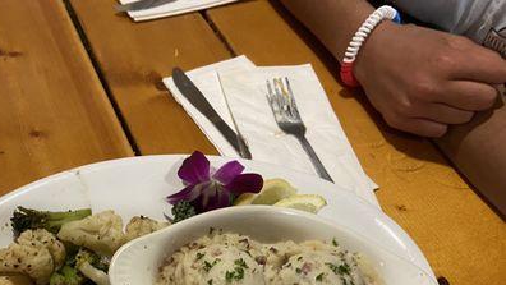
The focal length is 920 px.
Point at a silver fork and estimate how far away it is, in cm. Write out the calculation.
Position in the image: (291, 119)
Endpoints: (271, 81), (331, 182)
Apparent size = sqrt((331 - 271)**2 + (182 - 81)**2) = 117 px
Real size ~ 8.6 cm
Distance = focal length * real size / apparent size = 920 * 8.6 / 117 = 67.6 cm
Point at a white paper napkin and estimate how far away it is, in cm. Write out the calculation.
Position in the image: (261, 125)
Endpoints: (189, 72), (376, 187)
Apparent size = sqrt((376 - 189)**2 + (187 - 72)**2) = 220 px
Real size ~ 16.0 cm
Distance = focal length * real size / apparent size = 920 * 16.0 / 220 = 66.9 cm
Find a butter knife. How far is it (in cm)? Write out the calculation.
Position in the image: (208, 111)
Endpoints: (173, 68), (249, 159)
Apparent size = sqrt((249 - 173)**2 + (159 - 68)**2) = 119 px
Real size ~ 8.7 cm
Distance = focal length * real size / apparent size = 920 * 8.7 / 119 = 67.3 cm
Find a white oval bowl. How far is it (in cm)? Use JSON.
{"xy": [272, 229], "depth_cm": 54.6}
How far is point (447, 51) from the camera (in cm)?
65.3
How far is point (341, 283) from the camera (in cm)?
50.6
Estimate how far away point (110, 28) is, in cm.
74.5
